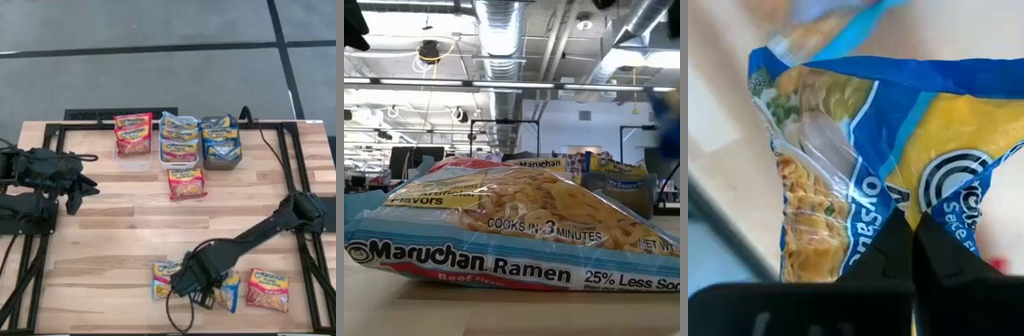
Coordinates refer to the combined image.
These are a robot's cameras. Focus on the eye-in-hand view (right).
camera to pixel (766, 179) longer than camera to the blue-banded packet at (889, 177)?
Yes.
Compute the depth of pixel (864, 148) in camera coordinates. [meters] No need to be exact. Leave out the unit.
0.10
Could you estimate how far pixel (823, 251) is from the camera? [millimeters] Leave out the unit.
122
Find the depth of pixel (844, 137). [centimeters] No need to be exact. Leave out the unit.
10
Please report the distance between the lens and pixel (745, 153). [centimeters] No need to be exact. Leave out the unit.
21
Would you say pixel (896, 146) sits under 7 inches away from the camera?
Yes.
